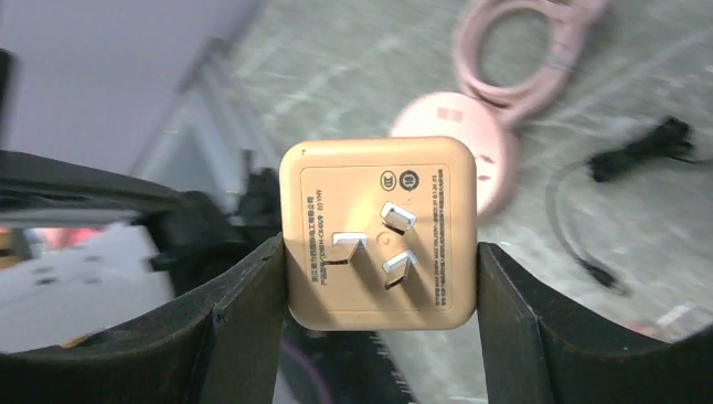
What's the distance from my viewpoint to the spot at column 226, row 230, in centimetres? 39.6
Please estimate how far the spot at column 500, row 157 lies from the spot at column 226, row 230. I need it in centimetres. 22.1
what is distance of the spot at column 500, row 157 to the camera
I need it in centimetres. 33.0
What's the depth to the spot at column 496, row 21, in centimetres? 37.2
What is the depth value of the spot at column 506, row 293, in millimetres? 97
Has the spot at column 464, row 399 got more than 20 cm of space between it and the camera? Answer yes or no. Yes
